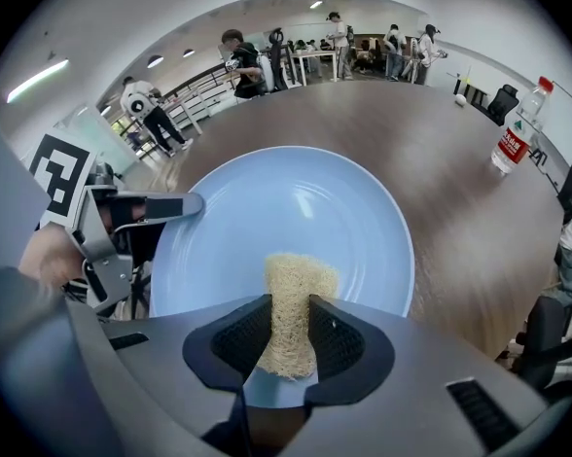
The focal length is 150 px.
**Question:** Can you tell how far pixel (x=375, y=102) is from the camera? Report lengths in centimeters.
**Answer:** 27.0

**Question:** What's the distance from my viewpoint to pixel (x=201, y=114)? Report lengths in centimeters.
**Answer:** 249.7

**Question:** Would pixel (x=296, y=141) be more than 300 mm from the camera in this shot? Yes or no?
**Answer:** No

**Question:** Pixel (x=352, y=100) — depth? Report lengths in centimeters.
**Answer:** 28.6

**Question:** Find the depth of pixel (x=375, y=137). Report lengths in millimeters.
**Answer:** 205

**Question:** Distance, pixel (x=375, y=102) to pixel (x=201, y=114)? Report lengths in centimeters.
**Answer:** 377.0

